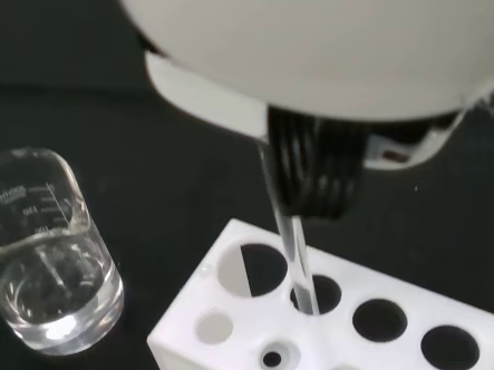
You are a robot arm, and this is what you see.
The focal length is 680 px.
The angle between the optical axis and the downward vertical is 42 degrees.
